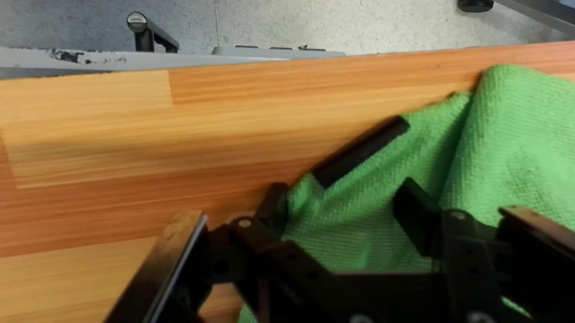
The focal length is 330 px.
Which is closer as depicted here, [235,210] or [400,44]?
[235,210]

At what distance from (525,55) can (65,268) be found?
0.866 ft

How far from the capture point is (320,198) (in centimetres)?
16.4

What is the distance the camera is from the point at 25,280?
162 mm

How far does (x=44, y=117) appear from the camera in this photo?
0.146 meters

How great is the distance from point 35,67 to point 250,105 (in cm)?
10.0

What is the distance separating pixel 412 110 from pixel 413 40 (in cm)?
68.8

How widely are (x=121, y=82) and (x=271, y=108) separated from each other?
6.8cm

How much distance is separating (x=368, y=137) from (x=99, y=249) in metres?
0.146

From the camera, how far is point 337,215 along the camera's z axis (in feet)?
0.536

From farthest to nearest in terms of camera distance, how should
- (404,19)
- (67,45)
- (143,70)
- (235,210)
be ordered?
(404,19)
(67,45)
(235,210)
(143,70)

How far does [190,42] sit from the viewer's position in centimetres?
70.1

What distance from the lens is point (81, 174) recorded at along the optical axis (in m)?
0.155

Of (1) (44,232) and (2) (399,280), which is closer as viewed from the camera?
(2) (399,280)

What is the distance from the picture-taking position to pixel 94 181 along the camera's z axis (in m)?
0.157

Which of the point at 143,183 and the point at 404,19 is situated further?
the point at 404,19

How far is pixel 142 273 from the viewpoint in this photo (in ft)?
0.308

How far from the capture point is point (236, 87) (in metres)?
0.157

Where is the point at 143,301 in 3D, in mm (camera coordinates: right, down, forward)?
(-37, 35, 84)

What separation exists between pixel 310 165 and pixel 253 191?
3.3 cm

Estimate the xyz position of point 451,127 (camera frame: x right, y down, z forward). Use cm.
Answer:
(8.4, -1.8, 17.0)

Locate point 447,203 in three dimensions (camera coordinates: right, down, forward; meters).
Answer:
(0.077, 0.020, 0.160)

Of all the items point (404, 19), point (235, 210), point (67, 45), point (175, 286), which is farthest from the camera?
point (404, 19)
